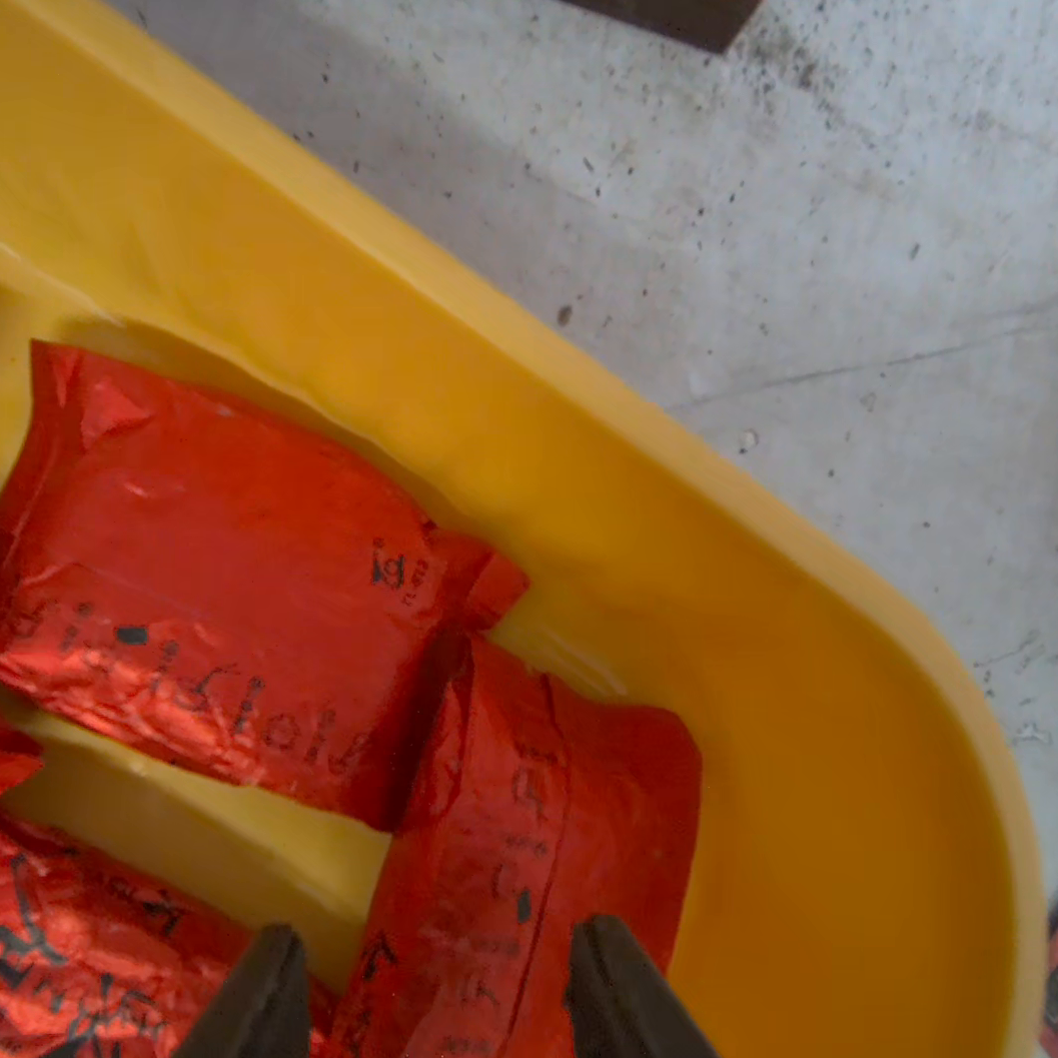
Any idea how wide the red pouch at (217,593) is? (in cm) About 7.7 cm, judging by the image.
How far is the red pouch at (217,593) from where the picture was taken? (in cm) Roughly 11.2 cm from the viewpoint.
